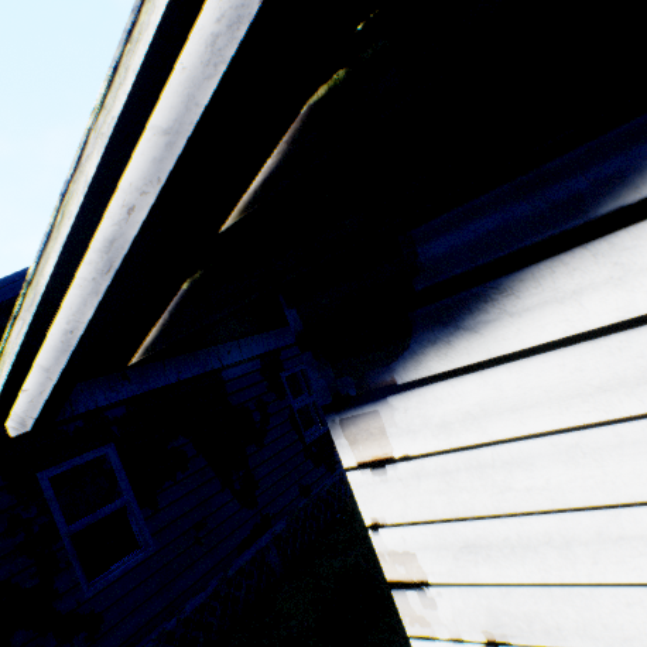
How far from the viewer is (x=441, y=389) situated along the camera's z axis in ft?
4.70

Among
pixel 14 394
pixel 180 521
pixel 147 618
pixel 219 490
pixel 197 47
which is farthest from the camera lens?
pixel 219 490

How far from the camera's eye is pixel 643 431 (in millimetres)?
1185

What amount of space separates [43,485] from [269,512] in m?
3.87

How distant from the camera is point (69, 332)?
4.93 feet

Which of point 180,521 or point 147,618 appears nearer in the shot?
point 147,618

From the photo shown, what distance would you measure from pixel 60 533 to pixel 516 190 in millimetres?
5900

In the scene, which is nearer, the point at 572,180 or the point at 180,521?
the point at 572,180

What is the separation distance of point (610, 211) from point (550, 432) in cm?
60

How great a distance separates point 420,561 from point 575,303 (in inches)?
39.6

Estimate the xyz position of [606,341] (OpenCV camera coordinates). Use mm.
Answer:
(725, 54, 1203)

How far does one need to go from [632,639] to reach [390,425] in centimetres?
91

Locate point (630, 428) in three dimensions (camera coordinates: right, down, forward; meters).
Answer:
(0.80, 0.28, 1.20)

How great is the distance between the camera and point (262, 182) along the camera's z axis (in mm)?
1657

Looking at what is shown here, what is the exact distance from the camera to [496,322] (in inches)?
52.3

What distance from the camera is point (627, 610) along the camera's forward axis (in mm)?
1248

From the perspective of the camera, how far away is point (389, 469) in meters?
1.56

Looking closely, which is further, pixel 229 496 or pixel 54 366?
pixel 229 496

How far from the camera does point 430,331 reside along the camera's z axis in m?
1.43

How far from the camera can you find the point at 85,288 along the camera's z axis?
142 centimetres

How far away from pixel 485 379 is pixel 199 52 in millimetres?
1119

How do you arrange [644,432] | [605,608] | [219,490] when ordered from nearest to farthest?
[644,432] → [605,608] → [219,490]

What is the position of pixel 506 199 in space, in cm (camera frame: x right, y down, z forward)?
(48, -32, 128)
